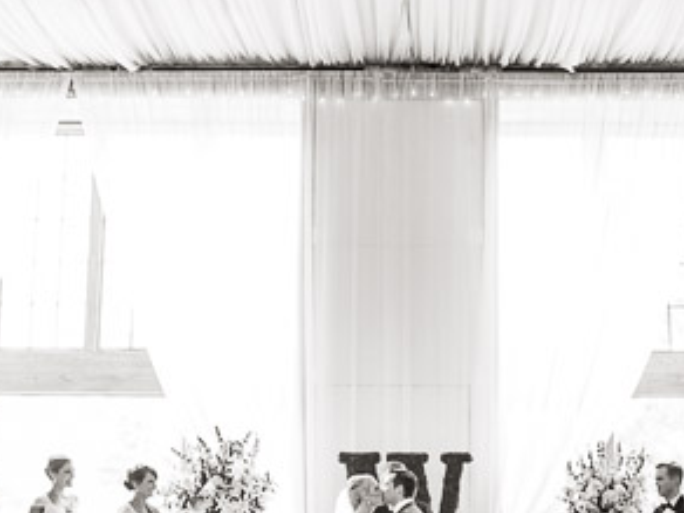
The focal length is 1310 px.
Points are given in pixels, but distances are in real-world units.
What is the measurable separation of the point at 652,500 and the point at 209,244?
3605 mm

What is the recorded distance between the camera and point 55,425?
1007 centimetres

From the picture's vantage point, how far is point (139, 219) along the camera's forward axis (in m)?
9.67

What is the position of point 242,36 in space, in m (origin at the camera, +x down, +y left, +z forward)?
(-1.51, 0.68, 9.06)

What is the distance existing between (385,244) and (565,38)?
195cm

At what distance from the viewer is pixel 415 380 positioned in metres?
9.37

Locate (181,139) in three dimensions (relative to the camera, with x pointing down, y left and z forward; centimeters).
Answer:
(-87, 119, 977)

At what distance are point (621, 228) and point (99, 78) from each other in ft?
13.2

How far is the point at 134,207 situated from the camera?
9.68 meters

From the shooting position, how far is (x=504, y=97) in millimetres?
9764

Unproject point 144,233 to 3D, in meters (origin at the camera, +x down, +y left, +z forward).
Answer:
(-0.17, 1.44, 9.64)

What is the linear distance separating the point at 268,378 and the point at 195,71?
7.76 feet

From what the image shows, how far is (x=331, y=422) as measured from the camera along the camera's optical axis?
30.4 feet

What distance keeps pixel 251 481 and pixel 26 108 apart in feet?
11.2

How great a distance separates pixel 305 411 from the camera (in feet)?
30.5

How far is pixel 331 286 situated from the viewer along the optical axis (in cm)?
950

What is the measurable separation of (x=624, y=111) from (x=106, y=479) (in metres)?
4.76

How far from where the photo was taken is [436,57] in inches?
376
